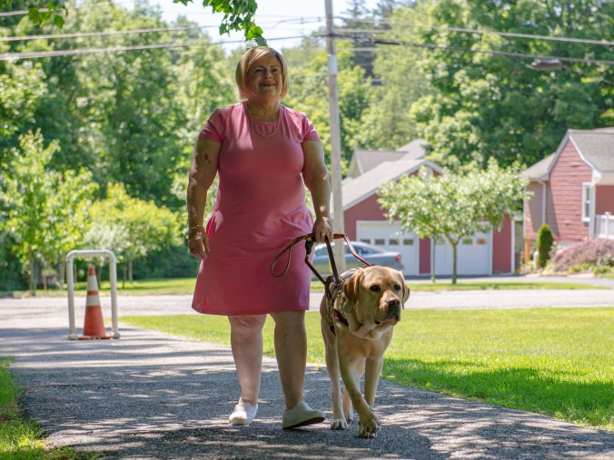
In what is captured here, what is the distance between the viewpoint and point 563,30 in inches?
1955

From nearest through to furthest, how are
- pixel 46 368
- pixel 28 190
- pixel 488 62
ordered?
pixel 46 368
pixel 28 190
pixel 488 62

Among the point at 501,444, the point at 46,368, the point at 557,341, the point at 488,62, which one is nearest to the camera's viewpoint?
the point at 501,444

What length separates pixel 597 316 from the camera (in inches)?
711

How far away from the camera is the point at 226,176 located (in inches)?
242

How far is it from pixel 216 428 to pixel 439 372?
3365 mm

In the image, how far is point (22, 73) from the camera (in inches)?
1288

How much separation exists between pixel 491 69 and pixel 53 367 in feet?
142

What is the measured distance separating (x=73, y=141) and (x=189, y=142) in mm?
8091

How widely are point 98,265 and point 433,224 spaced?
14892 mm

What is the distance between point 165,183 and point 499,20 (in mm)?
19561

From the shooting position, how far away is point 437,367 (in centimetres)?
949

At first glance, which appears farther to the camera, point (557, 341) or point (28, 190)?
point (28, 190)

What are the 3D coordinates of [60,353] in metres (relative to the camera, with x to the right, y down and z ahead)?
(-2.73, 1.37, 11.65)

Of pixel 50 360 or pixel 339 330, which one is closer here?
pixel 339 330

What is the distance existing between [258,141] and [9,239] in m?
34.6

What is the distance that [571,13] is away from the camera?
50581mm

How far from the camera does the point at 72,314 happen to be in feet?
45.6

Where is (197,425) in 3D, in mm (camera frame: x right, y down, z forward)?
(-649, 1164, 6244)

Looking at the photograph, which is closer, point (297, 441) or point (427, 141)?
point (297, 441)

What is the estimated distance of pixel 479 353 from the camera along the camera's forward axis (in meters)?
11.3

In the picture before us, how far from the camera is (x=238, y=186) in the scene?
6.13 meters

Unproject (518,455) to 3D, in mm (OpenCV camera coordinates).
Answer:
(1040, 1110, 5180)
